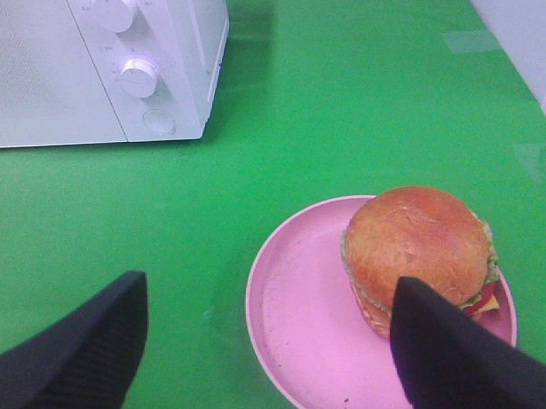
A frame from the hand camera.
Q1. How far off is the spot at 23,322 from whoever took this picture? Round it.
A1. ~17 in

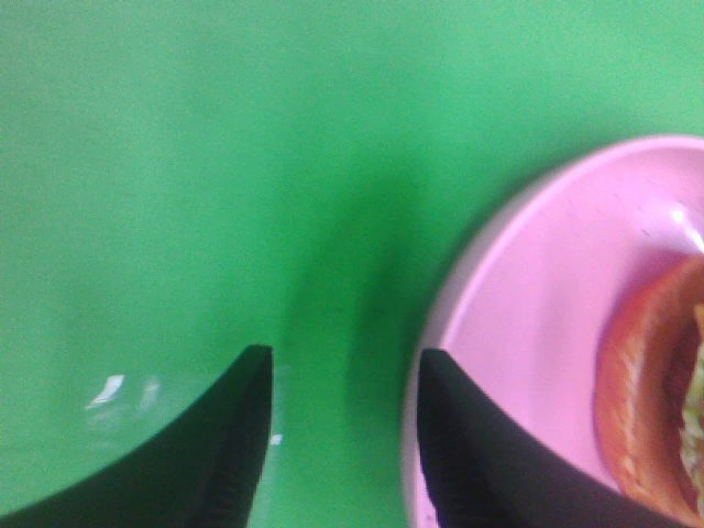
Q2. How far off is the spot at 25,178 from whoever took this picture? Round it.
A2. ~6 in

